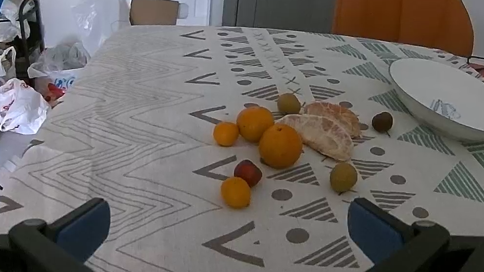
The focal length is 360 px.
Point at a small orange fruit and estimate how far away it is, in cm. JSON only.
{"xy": [281, 142], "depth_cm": 32.5}
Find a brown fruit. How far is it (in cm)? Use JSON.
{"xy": [246, 169], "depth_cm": 30.5}
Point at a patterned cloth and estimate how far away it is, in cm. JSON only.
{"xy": [127, 138], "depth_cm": 35.0}
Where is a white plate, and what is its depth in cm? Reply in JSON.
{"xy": [441, 96], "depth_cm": 48.8}
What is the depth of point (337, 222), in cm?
28.2
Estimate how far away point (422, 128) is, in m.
0.414
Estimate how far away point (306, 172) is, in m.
0.335
